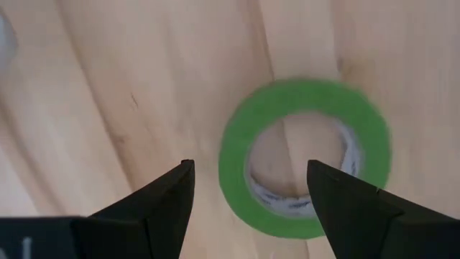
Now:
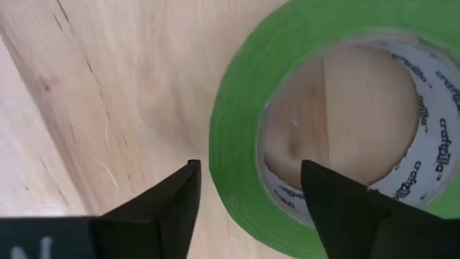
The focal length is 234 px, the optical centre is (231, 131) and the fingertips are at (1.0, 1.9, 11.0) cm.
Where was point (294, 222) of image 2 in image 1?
[271, 214]
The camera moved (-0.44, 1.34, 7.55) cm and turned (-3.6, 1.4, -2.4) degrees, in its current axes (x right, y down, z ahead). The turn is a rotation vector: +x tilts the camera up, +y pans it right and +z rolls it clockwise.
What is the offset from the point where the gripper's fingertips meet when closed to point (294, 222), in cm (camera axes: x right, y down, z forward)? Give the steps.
Same point in image 1: (271, 214)
Lens distortion: small
Corrected for the turn = (271, 214) rotated by (3.6, -1.4, 2.4) degrees = (261, 199)
Shift in x = 261 - 294 = -33 px
Pixels from centre = 261 - 231 = 30 px
Depth = (focal length * move right - pixels from centre * move ahead) / shift = (234 * (-0.44) - 30 * 7.55) / (-33) = (-102.96 - 226.5) / (-33) = -329.46 / (-33) = 10.0 cm
Right of the camera = (x - centre x) * depth / focal length = (294 - 231) * 10.0 / 234 = 2.7 cm
Down from the camera = (y - centre y) * depth / focal length = (222 - 131) * 10.0 / 234 = 3.9 cm
Offset = (right, down, depth) - fingertips = (2.7, 3.9, 10.0) - (1.0, 1.9, 11.0) = (1.7, 2.0, -1.0) cm
Would closing now pinch that exact spot? maybe
